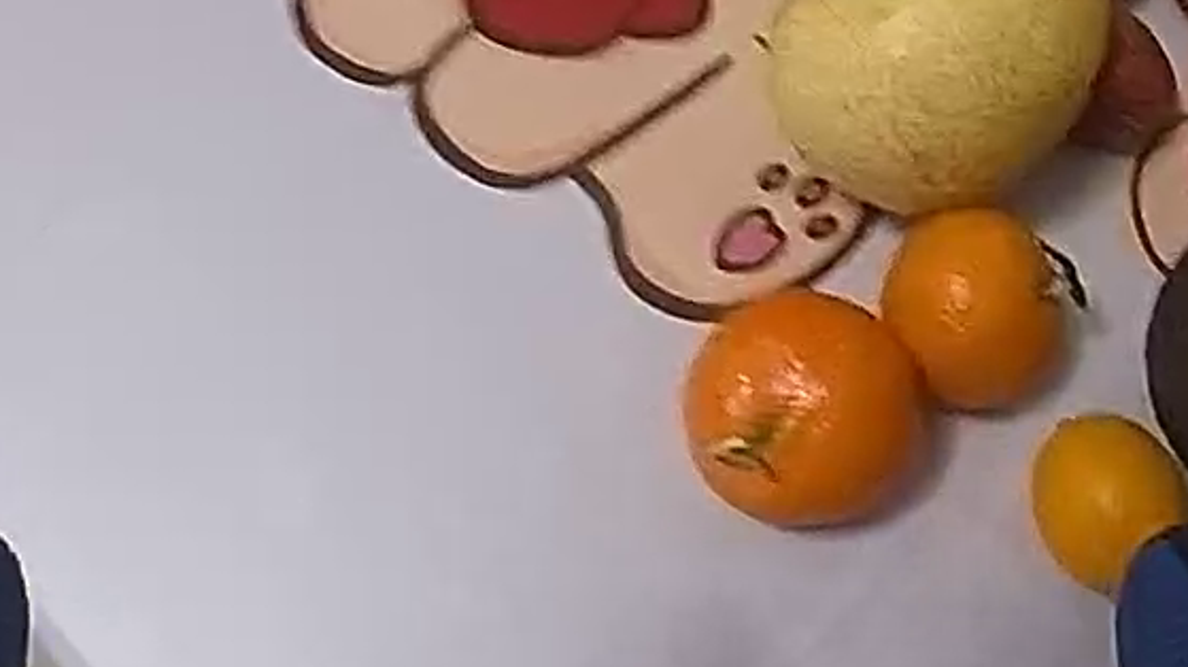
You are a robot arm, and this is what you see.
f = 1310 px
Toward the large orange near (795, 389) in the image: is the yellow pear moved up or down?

down

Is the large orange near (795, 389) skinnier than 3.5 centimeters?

no

